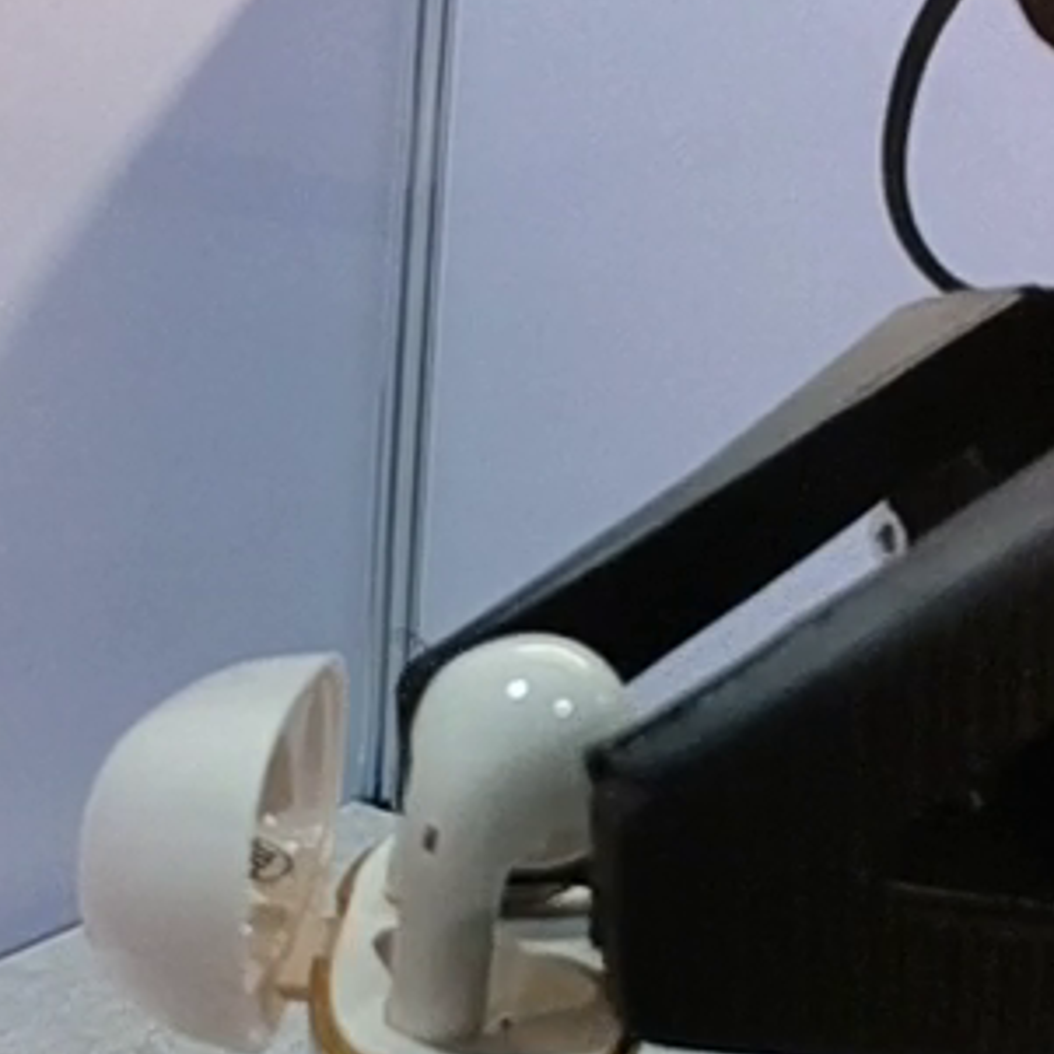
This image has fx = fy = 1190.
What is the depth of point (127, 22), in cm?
69.1
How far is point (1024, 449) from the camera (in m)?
0.105
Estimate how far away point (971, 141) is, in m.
0.732
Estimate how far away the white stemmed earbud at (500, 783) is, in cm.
7.4
